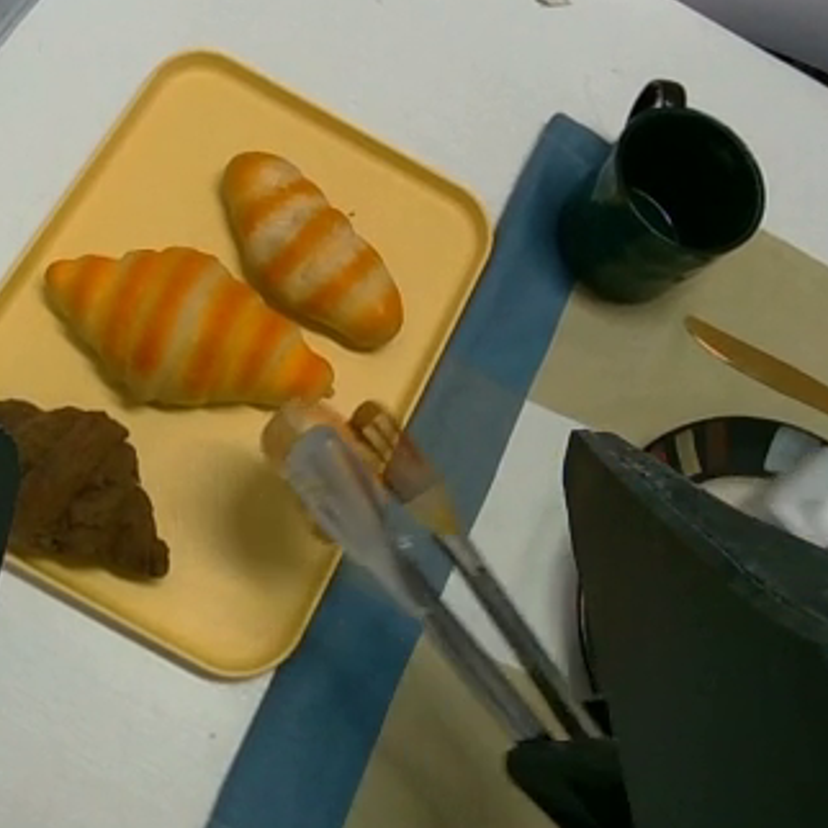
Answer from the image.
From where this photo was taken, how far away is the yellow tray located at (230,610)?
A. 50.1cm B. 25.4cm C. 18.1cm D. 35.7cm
A
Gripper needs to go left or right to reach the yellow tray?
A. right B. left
B
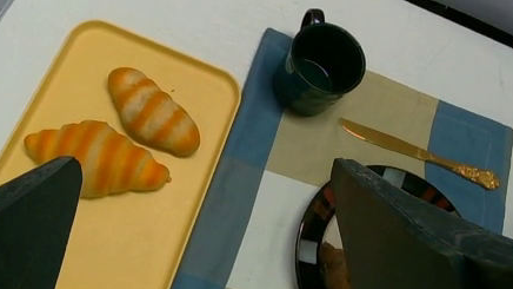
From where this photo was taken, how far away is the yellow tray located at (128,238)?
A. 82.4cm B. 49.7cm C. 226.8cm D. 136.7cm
B
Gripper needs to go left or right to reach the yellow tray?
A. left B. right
A
